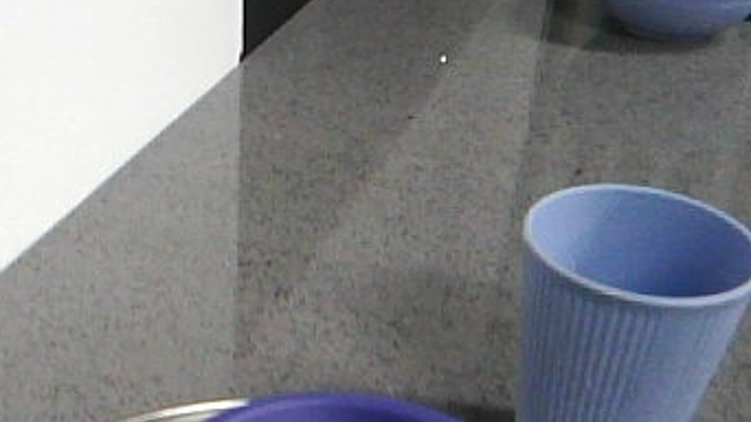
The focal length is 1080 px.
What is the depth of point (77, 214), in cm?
60.5
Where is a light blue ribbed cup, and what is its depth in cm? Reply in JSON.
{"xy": [644, 275], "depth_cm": 42.1}
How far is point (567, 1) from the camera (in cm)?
94.1
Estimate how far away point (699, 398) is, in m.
0.406
